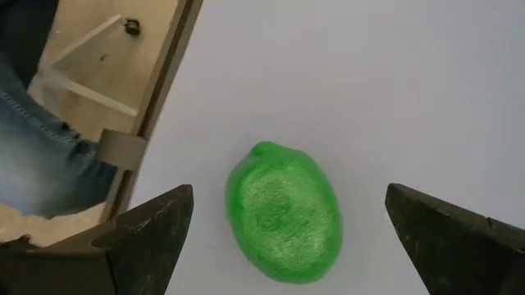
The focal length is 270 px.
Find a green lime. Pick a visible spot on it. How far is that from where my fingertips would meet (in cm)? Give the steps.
Where the fingertips would meet: at (288, 193), depth ≈ 10.9 cm
Green lime: at (282, 214), depth ≈ 14.2 cm
Forward = object depth - fingertip depth = 14.2 - 10.9 = 3.3 cm
Right of the fingertips ≈ 0.0 cm
Down from the fingertips ≈ 1.7 cm
Total distance = √(forward² + right² + down²) = √(3.3² + 0.0² + 1.7²) = 3.7 cm
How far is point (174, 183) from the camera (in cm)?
20.0
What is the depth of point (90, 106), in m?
1.066
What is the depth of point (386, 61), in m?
0.200
